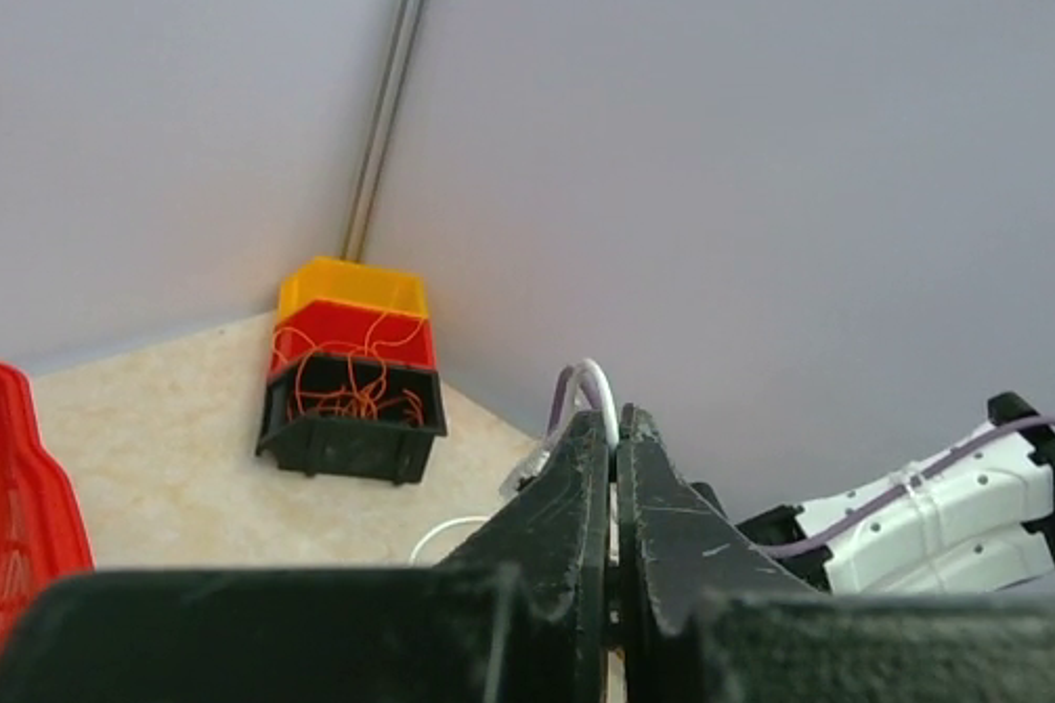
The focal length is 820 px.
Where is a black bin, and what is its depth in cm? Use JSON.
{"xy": [386, 448], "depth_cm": 84.5}
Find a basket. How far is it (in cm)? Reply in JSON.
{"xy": [9, 534], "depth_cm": 43.3}
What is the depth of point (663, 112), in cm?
92.2
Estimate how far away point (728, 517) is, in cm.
101.5
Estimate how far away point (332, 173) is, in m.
1.081
